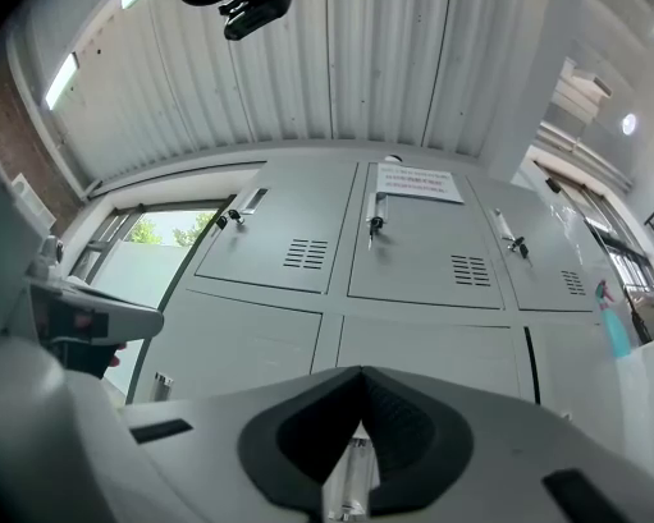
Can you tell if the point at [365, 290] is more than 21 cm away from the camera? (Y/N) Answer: Y
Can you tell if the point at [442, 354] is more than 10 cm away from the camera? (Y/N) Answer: Y
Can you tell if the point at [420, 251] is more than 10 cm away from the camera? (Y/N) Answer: Y
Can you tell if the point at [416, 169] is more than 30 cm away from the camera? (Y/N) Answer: Y
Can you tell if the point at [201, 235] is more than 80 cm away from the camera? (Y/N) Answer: Y
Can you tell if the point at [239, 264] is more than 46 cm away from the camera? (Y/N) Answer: N
